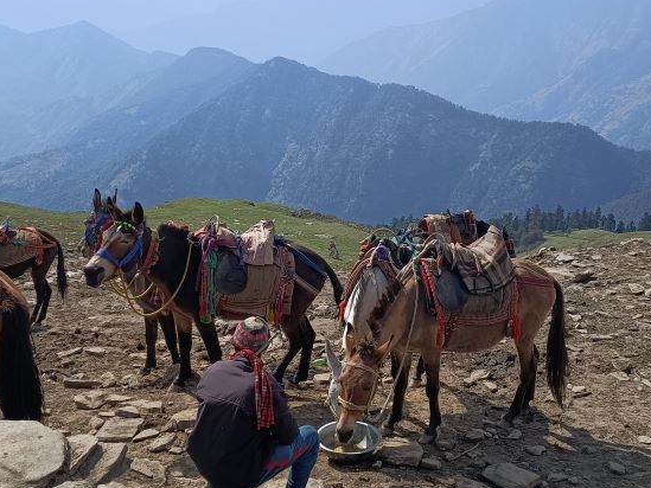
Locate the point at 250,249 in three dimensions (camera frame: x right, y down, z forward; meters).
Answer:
(-0.99, 0.07, 9.13)

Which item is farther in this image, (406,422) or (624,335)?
(624,335)

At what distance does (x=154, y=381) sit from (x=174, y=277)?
1630 mm

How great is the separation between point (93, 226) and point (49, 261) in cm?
426

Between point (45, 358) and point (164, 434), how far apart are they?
12.8 feet

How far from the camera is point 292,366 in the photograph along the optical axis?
10.3 m

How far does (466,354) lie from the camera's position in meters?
10.9

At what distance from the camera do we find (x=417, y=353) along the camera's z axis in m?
8.17

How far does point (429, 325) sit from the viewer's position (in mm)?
7931

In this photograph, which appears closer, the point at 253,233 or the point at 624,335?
the point at 253,233

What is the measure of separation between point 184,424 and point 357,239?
65.0ft

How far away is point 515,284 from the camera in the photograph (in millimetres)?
8351

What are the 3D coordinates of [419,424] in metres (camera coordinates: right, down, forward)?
(1.17, 2.24, 8.56)

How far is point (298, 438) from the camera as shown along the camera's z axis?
6339 mm

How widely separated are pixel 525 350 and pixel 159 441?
14.8 feet

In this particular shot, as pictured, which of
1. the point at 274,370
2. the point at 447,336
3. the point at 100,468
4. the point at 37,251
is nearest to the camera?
the point at 100,468

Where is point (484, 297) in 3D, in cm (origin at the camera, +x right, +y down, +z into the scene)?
(189, 64, 811)

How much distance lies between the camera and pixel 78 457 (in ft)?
21.4

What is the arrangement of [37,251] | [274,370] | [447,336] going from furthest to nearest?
1. [37,251]
2. [274,370]
3. [447,336]

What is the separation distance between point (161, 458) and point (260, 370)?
1847mm

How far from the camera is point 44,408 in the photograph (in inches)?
334

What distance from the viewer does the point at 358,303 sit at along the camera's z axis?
24.7 feet

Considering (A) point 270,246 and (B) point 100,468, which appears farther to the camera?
(A) point 270,246
